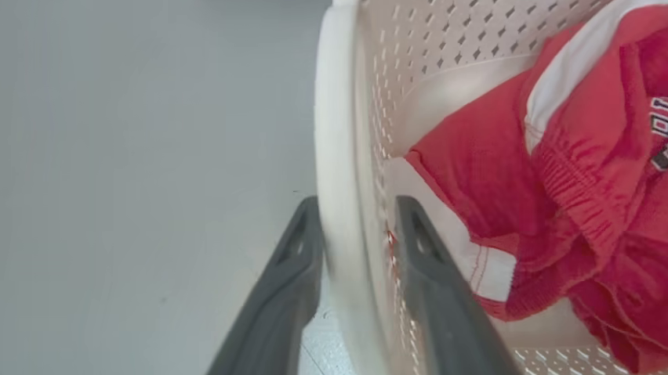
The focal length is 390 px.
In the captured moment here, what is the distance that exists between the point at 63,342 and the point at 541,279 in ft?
1.008

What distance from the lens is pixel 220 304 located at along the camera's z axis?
0.870 feet

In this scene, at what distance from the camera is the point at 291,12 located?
0.273m

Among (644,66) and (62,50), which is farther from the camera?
(62,50)

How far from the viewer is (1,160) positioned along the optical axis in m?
0.302

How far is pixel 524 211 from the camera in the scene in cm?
18.6

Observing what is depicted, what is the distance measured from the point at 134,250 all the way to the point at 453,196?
218 millimetres

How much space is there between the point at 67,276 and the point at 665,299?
362mm

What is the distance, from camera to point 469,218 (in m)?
0.190

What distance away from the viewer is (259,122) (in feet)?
0.892

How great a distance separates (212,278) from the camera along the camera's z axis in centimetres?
26.8

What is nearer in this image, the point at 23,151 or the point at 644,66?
the point at 644,66

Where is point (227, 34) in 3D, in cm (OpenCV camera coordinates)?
(-7.9, -11.4, 28.1)

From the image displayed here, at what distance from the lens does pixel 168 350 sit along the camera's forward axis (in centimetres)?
26.7

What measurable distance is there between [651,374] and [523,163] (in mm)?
121

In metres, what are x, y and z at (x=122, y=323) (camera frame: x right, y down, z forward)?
(-0.140, 0.090, 0.273)

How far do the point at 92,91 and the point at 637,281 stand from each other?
372mm

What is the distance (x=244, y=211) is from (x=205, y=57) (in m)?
0.118

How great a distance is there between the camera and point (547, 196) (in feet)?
0.587

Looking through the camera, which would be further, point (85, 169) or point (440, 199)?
point (85, 169)

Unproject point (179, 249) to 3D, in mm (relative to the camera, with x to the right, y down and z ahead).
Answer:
(-105, 41, 273)
